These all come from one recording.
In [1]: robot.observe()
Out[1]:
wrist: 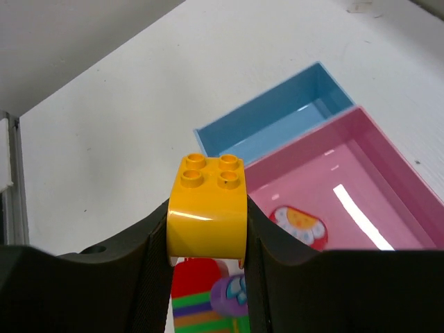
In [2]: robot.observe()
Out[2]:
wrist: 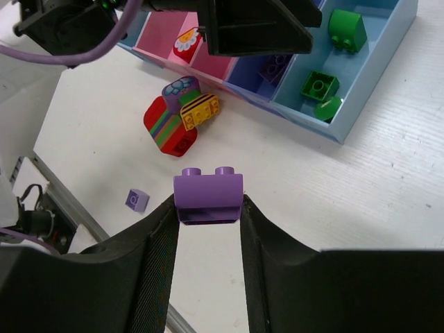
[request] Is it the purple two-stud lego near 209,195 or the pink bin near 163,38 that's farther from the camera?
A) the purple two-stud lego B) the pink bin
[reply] B
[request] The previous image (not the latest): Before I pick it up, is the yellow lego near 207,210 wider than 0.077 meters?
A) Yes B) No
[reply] B
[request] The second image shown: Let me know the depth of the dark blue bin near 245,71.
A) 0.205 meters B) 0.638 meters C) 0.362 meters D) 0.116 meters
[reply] C
